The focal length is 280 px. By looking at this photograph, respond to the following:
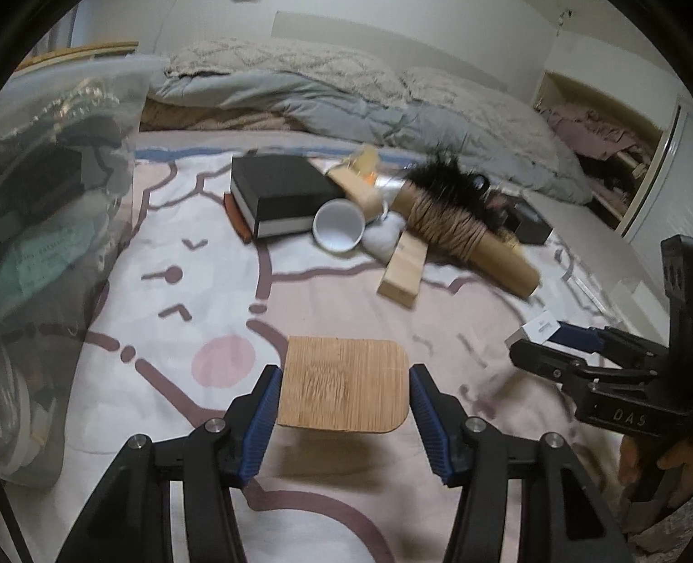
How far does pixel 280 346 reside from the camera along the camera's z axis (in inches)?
7.36

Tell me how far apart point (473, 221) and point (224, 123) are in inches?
24.89

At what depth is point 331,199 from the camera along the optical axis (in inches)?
10.87

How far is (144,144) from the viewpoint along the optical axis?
1.452ft

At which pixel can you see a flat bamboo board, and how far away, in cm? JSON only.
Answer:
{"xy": [345, 382], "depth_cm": 11.2}

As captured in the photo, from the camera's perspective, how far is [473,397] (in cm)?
18.1

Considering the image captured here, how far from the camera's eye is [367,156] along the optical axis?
374 millimetres

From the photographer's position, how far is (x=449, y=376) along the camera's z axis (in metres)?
0.193

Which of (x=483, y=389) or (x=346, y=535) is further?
(x=483, y=389)

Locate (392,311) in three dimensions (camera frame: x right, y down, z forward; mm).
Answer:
(39, 25, 234)

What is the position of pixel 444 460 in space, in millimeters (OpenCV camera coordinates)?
(28, 49, 62)

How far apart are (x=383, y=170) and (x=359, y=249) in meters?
0.146

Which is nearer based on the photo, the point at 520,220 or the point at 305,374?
the point at 305,374

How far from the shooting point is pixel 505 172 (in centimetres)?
77.1

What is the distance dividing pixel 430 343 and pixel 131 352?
23.2 centimetres

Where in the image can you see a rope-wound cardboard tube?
(477,243)

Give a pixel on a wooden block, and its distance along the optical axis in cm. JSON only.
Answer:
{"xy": [402, 271], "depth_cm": 25.5}

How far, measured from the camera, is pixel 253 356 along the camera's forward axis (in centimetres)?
17.7

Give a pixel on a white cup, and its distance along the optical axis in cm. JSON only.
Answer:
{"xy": [338, 225], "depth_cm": 27.2}

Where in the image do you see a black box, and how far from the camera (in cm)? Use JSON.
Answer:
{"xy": [277, 193], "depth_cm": 24.5}

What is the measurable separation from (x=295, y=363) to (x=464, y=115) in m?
0.933

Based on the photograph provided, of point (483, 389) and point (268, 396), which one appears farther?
point (483, 389)

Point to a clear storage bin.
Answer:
(50,193)
